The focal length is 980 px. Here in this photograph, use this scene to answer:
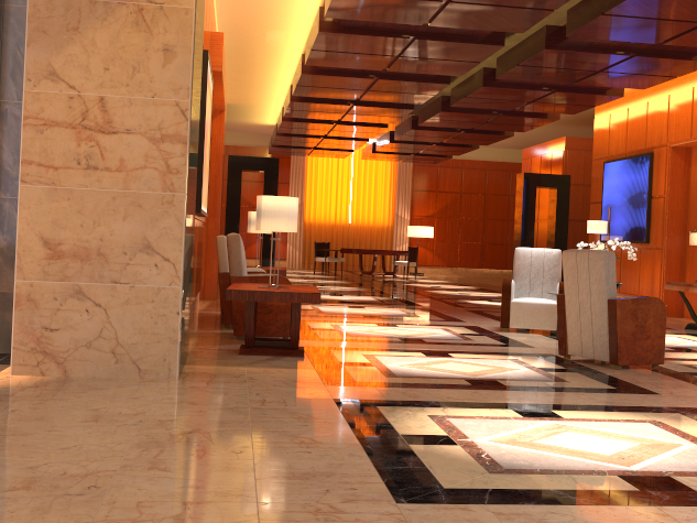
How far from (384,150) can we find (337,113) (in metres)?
6.70

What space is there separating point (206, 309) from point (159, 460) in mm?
8244

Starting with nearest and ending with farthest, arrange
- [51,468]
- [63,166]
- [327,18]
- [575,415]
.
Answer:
[51,468] → [575,415] → [63,166] → [327,18]

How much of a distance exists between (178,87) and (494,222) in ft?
84.7

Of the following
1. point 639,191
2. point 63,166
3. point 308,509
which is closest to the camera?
point 308,509

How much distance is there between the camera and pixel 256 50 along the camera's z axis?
1692 cm

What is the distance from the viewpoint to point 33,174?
6161 mm

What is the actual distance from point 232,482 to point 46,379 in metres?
2.74

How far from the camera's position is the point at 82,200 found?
6.20 m

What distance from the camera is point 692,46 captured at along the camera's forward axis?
1073 centimetres

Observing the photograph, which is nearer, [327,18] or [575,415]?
[575,415]

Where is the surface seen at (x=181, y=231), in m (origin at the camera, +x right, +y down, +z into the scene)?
(-1.07, -0.19, 6.28)

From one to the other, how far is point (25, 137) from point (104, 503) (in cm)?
341

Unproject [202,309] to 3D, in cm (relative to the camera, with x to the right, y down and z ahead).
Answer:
(-182, 60, 1220)

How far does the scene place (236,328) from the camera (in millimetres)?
8797

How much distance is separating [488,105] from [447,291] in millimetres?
5369

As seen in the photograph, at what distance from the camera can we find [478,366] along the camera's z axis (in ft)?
25.4

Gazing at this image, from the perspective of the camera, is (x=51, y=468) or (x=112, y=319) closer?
(x=51, y=468)

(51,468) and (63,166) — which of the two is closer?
(51,468)

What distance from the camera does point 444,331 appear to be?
34.9 ft

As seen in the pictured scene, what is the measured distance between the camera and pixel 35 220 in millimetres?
6171

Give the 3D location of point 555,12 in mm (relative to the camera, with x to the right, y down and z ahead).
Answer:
(2802, -3368, 13091)

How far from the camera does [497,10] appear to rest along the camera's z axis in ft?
31.3
